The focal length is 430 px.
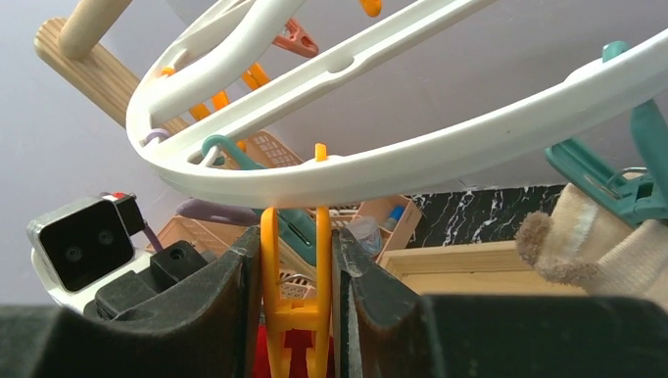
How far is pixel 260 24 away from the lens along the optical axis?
22.3cm

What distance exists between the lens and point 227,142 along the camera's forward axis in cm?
16.6

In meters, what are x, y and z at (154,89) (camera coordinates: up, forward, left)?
(0.059, 0.246, 0.106)

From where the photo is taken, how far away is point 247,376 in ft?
0.33

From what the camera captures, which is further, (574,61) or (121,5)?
(574,61)

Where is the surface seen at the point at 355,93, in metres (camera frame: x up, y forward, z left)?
(0.176, 0.784, -0.038)

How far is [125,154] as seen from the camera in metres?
0.77

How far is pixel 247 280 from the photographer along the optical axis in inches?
4.12

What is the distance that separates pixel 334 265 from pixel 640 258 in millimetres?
118

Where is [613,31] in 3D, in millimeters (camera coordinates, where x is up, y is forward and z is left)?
(180, 492, -320)

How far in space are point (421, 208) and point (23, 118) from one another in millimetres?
715

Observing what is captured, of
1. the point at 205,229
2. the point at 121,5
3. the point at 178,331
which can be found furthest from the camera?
the point at 205,229

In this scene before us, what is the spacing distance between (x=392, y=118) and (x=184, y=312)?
0.73 metres

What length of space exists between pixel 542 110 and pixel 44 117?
0.80 meters

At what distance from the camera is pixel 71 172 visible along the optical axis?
2.327ft

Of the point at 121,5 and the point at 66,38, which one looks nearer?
the point at 121,5

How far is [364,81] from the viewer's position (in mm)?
750

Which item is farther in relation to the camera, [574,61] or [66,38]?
[574,61]

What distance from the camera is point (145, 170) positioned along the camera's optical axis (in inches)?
31.12

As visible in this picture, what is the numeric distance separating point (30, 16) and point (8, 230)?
13.99 inches

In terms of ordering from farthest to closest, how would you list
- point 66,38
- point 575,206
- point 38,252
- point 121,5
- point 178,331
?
point 66,38
point 121,5
point 38,252
point 575,206
point 178,331

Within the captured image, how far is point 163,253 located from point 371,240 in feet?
1.78

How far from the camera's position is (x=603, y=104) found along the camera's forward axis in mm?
105
